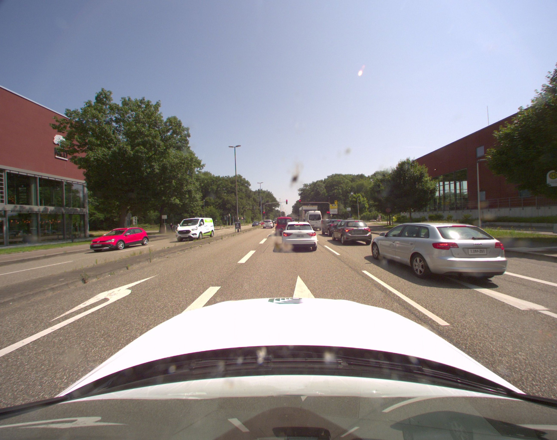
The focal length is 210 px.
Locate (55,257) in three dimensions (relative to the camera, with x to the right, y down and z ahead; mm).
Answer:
(-13364, 2258, 12266)

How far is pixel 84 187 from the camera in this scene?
2627 cm

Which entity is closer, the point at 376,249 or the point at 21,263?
the point at 376,249

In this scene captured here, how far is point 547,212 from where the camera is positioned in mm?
19124

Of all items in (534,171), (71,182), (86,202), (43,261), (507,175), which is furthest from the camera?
(86,202)

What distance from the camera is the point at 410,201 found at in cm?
2381

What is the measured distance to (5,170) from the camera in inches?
742

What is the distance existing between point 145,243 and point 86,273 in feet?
42.3

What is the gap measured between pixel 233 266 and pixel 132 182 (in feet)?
74.9

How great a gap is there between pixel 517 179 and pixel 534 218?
14.0m

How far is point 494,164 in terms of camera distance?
38.4ft

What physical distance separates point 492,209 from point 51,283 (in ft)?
117

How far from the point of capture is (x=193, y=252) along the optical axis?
10.1m

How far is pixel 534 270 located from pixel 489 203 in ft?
83.8

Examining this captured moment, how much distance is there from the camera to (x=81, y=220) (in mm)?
26112

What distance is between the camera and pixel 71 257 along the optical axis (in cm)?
1126

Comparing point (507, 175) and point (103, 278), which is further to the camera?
point (507, 175)

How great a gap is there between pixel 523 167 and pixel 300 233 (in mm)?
11837

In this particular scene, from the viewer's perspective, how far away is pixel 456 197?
103ft

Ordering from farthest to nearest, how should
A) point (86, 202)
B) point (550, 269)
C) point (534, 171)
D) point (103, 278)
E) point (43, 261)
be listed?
point (86, 202), point (43, 261), point (534, 171), point (550, 269), point (103, 278)

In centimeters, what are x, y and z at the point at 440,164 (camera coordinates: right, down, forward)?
(2617, -887, 3448)

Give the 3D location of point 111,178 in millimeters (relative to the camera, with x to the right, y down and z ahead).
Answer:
(-17282, -3970, 21032)

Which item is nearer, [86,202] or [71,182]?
[71,182]
